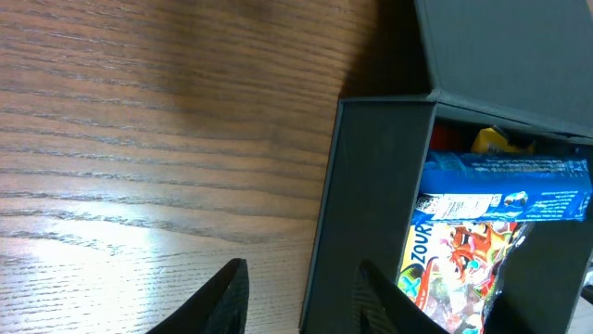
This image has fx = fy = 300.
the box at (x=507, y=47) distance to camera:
17.2 cm
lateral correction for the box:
12.1 cm right
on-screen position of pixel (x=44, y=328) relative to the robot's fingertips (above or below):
Below
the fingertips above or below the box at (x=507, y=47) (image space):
Below
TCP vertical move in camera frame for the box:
Up
